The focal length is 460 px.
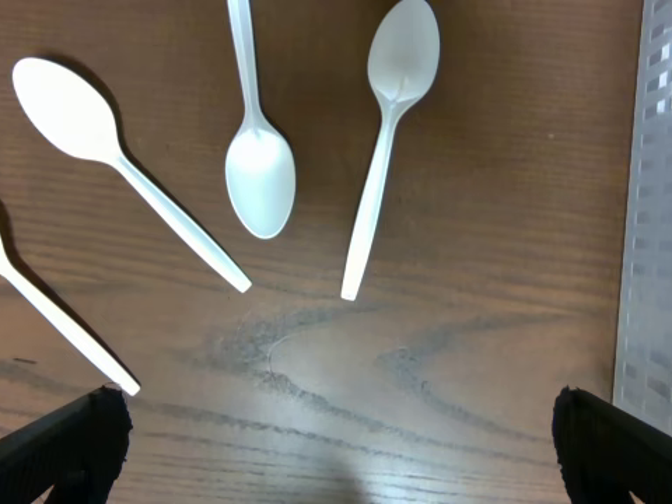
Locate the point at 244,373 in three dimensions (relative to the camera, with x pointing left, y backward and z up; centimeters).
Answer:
(5.2, -26.0, -6.9)

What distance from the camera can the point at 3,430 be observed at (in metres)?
0.266

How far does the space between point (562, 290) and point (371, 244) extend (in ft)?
0.359

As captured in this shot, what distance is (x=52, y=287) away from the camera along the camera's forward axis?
0.260 m

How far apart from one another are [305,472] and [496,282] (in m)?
0.155

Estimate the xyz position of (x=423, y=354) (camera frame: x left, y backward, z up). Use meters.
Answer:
(-0.049, -0.257, -0.058)

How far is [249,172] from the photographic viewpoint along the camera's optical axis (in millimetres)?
246

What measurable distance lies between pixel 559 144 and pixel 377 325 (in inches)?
5.56

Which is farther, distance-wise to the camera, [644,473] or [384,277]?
[384,277]

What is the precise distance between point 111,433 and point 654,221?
247mm

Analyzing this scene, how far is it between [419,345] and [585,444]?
174 mm

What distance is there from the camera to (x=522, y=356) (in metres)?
0.256

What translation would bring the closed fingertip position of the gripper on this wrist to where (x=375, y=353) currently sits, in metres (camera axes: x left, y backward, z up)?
(-0.024, -0.162, -0.024)

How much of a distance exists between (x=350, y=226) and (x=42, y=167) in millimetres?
178

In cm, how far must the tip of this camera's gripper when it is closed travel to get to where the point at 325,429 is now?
17.9

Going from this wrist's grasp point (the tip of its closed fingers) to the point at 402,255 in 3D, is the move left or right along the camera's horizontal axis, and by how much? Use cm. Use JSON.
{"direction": "right", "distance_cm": 3.8}

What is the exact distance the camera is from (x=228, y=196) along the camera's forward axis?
25.4 centimetres

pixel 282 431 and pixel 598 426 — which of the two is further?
pixel 282 431

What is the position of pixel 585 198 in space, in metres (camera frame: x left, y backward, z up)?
(-0.138, -0.250, 0.030)

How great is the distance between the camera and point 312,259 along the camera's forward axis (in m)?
0.255

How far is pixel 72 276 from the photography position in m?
0.259

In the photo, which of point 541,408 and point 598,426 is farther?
point 541,408

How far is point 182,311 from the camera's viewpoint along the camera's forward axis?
10.18 inches

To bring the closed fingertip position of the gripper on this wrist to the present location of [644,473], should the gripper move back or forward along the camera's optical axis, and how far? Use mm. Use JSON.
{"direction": "back", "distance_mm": 27}

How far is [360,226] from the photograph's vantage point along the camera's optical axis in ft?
0.828
